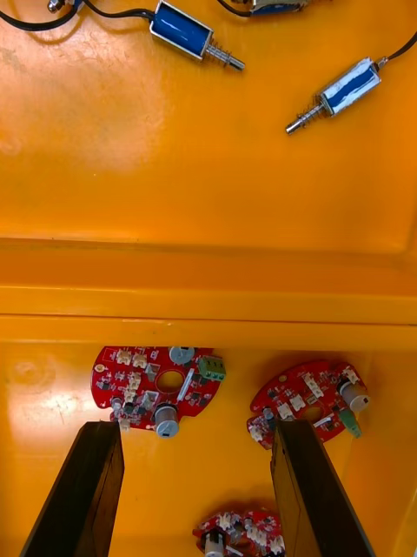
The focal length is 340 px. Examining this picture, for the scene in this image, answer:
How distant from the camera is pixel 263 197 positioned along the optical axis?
0.214 meters

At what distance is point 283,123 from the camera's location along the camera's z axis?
20.1 centimetres

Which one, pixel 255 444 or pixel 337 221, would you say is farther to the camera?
pixel 255 444

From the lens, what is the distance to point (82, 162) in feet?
0.661

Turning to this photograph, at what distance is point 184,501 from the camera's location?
0.289 meters

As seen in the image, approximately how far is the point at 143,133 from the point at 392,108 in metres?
0.148

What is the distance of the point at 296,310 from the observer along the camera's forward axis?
0.549 ft

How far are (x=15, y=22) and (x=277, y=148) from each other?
0.155 meters

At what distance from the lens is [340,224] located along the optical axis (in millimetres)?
222

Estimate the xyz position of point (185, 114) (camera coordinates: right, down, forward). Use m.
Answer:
(-0.009, -0.090, 0.197)

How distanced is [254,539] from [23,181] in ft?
1.083

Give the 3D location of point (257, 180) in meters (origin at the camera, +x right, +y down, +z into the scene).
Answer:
(0.035, -0.055, 0.210)

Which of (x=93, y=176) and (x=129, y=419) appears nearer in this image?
(x=93, y=176)

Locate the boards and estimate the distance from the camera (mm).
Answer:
[162, 392], 245 mm

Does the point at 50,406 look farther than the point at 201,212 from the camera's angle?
Yes

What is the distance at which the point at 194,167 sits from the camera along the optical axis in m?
0.206

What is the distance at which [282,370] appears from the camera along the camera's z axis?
0.253m

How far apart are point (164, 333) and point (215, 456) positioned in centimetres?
16.4
